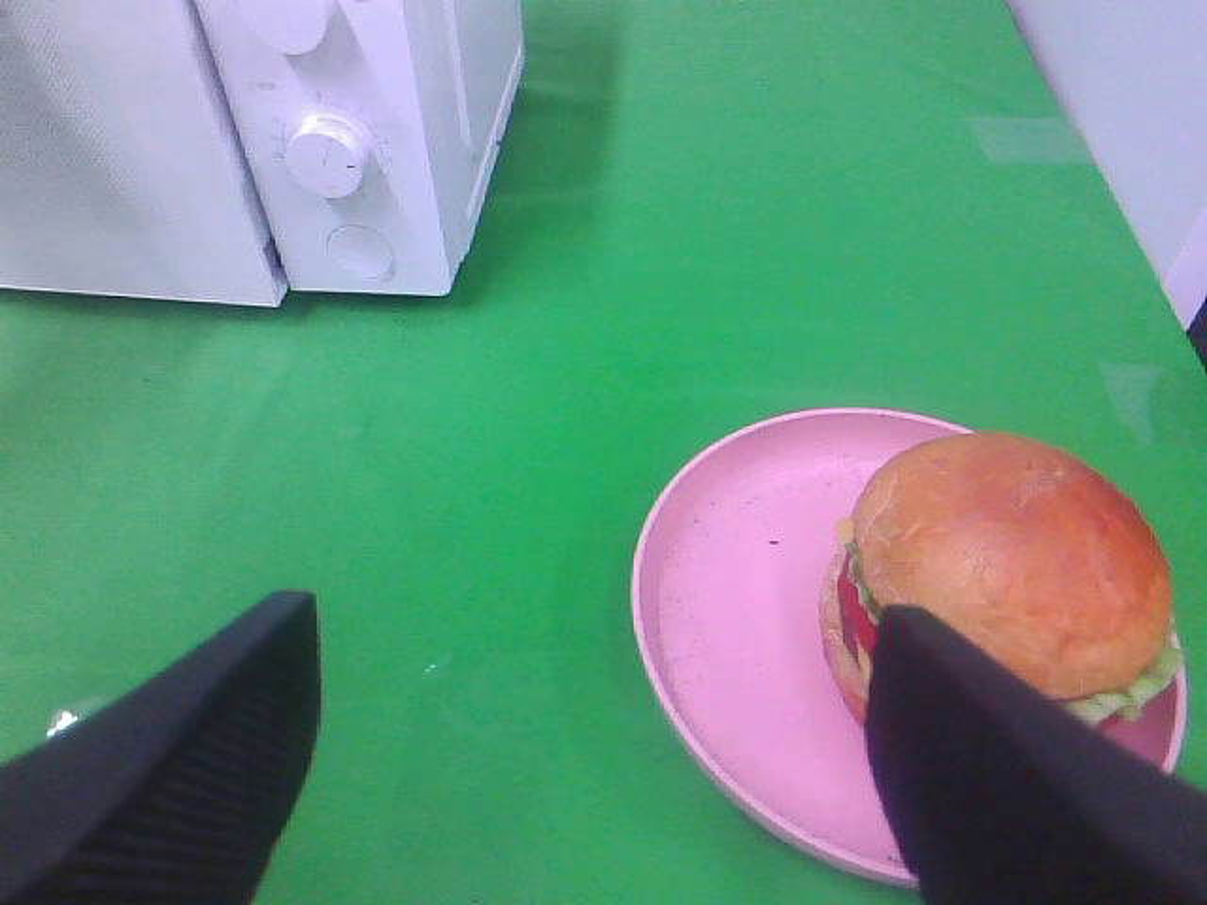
Scanning the photo from top to bottom, do you reach the burger after the round button at pixel (363, 253)?
=> Yes
Which of the burger or the round button at pixel (363, 253) has the larger y coordinate if y increases upward in the image?
=> The round button
With fake shallow focus locked on the nearest part of the scene, which of the burger or the round button at pixel (363, 253) would look softer?
=> The round button
Which way should the burger be pushed to move it toward the nearest side edge of the photo, right or left?
=> Right
If we keep only the pixel columns to the left of the burger's center, is the round button at pixel (363, 253)'s center kept?
=> Yes
